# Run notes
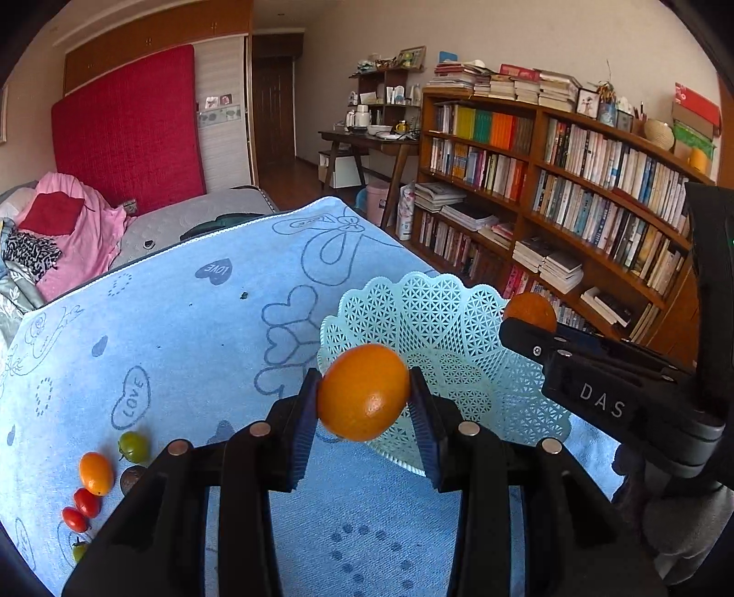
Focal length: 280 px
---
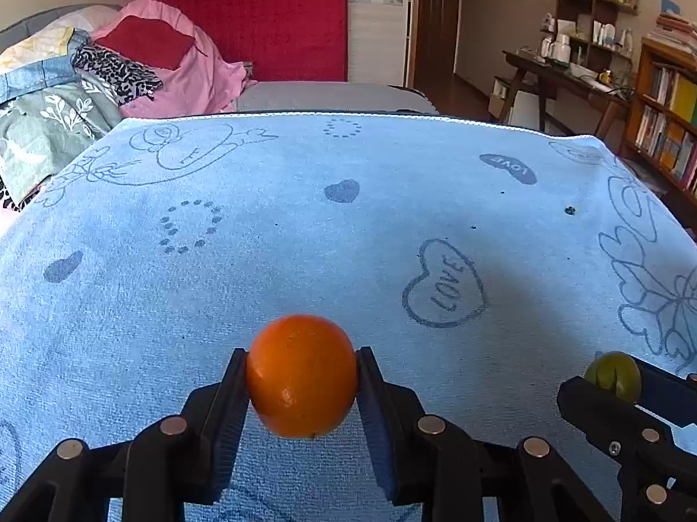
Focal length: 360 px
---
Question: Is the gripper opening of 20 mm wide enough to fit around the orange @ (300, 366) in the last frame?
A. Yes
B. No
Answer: B

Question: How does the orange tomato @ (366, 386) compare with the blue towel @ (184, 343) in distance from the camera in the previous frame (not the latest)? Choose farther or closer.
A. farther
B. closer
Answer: B

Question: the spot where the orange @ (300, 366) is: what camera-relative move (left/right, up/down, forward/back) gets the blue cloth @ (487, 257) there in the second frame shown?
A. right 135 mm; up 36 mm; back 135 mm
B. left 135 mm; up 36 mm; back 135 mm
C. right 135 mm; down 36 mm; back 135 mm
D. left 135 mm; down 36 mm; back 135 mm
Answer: D

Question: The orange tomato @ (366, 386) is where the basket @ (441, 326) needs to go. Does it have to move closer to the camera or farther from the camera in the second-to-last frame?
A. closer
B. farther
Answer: A

